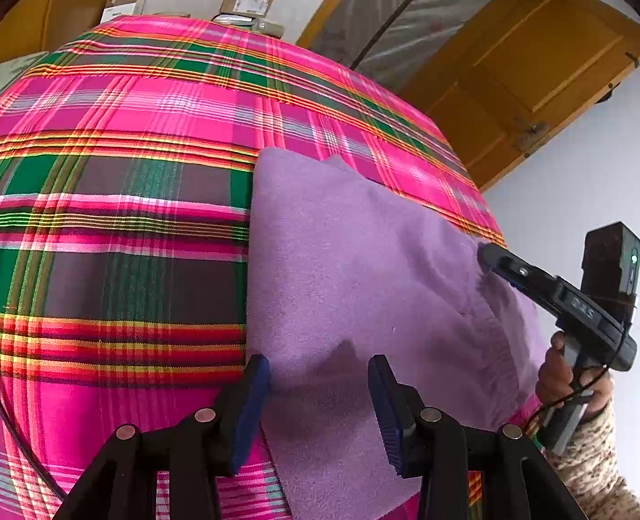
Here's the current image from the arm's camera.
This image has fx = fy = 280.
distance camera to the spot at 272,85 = 29.0 centimeters
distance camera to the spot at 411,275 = 18.6 centimeters
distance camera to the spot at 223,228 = 16.0 centimeters
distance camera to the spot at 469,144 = 109.4 centimeters
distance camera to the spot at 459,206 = 38.0 centimeters
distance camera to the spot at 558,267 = 76.3 centimeters
